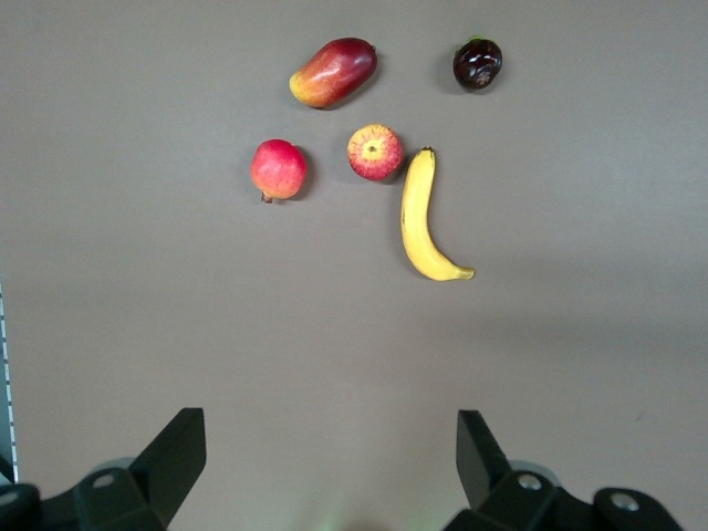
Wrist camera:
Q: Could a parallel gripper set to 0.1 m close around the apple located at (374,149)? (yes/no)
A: yes
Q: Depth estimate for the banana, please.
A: 0.594 m
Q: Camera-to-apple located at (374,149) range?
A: 0.551 m
